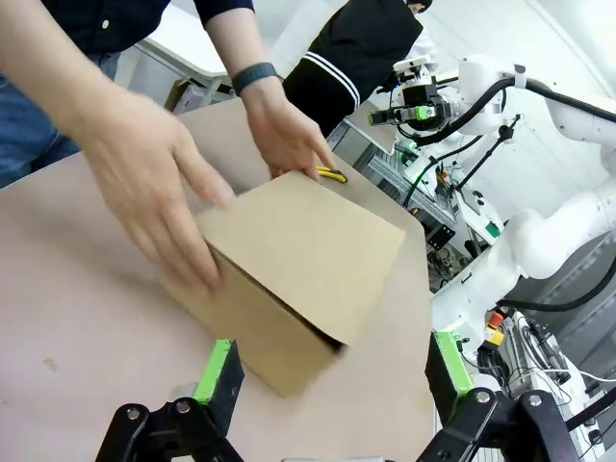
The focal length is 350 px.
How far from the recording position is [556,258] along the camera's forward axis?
56.6 centimetres

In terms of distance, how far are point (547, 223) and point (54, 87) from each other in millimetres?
809

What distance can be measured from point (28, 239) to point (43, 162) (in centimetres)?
27.2

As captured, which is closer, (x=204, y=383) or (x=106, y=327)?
(x=204, y=383)

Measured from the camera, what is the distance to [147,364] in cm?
26.9

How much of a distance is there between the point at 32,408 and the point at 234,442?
17.3 cm

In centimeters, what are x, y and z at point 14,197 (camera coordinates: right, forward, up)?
(-31.6, 28.0, 4.2)

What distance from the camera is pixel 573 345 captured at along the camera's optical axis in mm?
2709

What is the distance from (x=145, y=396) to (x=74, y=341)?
0.08m

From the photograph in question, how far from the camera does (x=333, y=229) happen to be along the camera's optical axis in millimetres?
372

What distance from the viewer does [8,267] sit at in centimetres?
23.3

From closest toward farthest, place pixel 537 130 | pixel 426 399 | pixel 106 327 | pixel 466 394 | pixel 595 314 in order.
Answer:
pixel 466 394
pixel 106 327
pixel 426 399
pixel 595 314
pixel 537 130

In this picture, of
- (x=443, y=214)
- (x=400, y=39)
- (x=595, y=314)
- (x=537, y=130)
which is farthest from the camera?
(x=537, y=130)

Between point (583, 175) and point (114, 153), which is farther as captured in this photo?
point (583, 175)

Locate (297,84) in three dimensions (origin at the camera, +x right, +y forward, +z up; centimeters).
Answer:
(-4.8, 152.2, 70.8)

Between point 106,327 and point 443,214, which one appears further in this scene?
point 443,214

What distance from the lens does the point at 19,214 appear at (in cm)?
27.3

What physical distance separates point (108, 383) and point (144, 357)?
4.4 centimetres

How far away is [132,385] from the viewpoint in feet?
0.81

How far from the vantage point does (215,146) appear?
58.7cm

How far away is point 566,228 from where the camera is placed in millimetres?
573

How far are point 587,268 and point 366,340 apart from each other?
340.0 centimetres

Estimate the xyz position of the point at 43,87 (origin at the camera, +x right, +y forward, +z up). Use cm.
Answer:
(-20.6, 19.8, 11.6)
